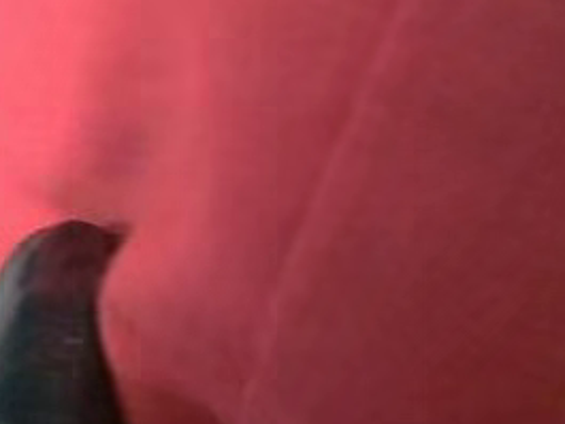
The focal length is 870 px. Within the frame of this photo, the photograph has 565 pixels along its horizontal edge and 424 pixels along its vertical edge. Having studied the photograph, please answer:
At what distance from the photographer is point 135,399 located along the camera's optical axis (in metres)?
0.064

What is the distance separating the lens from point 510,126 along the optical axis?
0.077m

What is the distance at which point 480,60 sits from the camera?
0.076 metres

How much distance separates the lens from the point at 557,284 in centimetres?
7.7

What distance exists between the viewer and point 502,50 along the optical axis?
0.244 ft

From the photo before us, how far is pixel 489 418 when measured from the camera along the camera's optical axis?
75 millimetres

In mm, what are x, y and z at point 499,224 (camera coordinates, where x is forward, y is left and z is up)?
(79, -19, -1)

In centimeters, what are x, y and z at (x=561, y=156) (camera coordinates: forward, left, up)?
(7.5, -2.3, 0.5)

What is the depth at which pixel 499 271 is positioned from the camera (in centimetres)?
7.8

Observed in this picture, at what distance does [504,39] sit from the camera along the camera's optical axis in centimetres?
7.4

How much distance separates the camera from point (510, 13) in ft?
0.237
